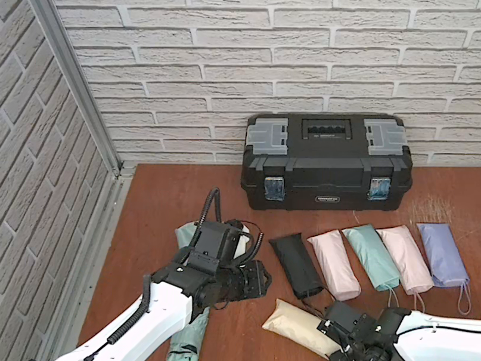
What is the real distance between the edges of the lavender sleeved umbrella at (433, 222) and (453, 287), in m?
0.17
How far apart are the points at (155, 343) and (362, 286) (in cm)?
53.8
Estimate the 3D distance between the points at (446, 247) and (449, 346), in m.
0.52
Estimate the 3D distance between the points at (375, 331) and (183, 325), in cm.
27.7
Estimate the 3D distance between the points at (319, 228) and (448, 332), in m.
0.57
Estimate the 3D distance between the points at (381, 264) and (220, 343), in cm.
39.5
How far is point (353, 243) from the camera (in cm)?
103.5
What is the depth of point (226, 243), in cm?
67.8
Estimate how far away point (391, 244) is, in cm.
103.2
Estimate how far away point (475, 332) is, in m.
0.53
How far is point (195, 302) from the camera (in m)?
0.60
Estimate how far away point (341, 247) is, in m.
1.02
